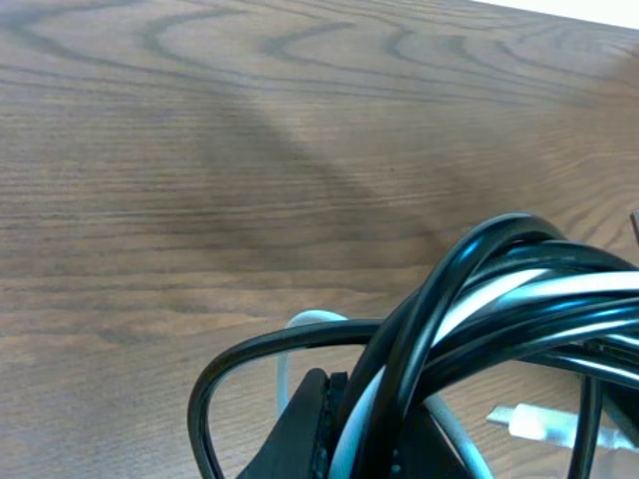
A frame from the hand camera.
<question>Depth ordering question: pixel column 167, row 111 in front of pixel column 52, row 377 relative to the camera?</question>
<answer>No.</answer>
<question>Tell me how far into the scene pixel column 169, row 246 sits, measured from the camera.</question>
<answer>332 mm.</answer>
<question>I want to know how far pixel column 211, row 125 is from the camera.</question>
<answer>377 mm.</answer>
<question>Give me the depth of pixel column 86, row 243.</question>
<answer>315 mm.</answer>
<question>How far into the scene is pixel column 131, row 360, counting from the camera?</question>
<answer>300 mm.</answer>
